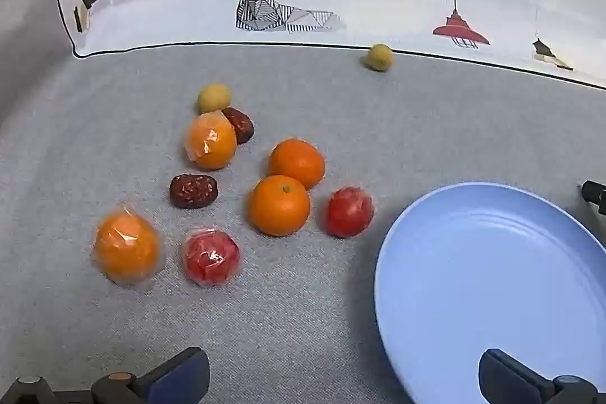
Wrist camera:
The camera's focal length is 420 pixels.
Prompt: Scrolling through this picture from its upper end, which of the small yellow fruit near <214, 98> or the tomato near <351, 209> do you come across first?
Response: The small yellow fruit.

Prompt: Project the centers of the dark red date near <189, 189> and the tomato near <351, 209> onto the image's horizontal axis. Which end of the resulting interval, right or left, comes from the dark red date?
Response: Left.

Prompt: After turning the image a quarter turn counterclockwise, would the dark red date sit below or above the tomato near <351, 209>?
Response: Below.

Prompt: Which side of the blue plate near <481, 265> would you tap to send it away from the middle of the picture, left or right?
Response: Left.

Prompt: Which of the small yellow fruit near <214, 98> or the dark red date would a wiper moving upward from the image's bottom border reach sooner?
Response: The dark red date.

